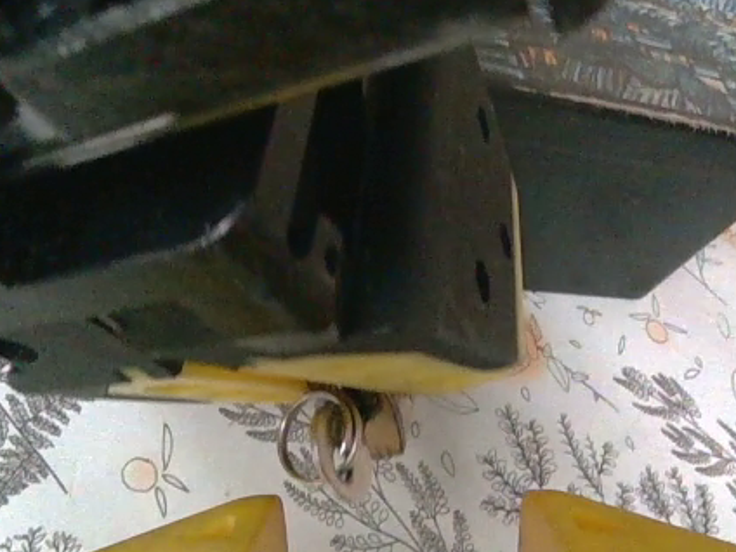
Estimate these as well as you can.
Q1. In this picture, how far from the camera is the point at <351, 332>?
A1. 7 cm

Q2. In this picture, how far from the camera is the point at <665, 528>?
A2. 8 cm

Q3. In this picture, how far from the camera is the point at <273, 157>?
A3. 6 cm

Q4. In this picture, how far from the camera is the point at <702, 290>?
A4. 26 cm

